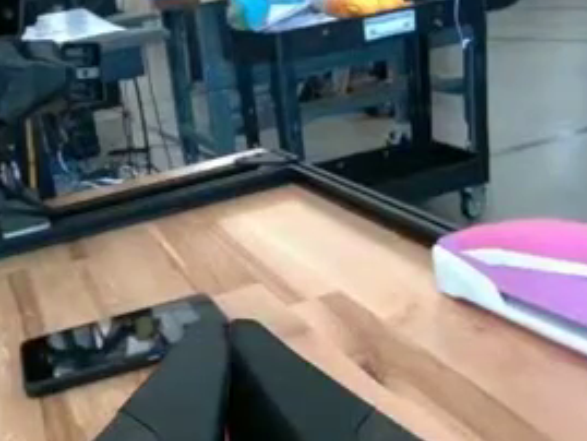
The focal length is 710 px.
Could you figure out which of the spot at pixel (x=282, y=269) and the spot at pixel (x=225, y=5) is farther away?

the spot at pixel (x=225, y=5)

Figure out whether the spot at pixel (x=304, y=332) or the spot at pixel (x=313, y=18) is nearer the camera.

the spot at pixel (x=304, y=332)

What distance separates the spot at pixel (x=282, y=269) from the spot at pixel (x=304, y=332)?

around 11 cm

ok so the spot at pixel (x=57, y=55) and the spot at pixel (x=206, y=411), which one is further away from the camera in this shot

the spot at pixel (x=57, y=55)

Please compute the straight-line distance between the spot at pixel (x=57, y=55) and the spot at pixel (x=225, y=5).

around 233 cm

